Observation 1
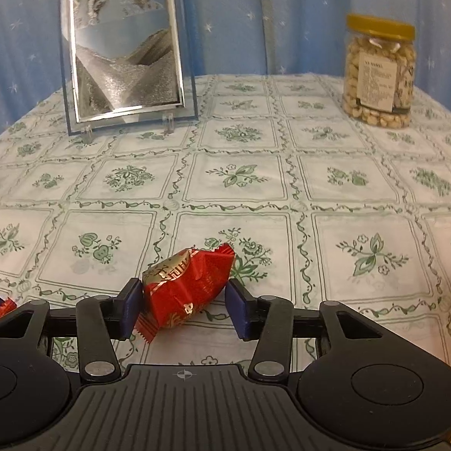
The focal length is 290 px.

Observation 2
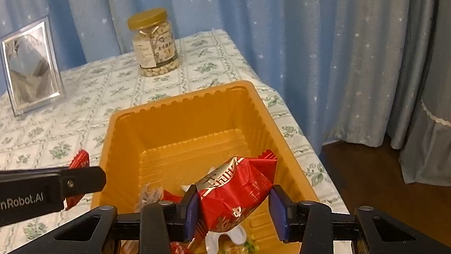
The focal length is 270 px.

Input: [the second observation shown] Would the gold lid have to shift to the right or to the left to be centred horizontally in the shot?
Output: Right.
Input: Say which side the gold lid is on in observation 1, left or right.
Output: Right.
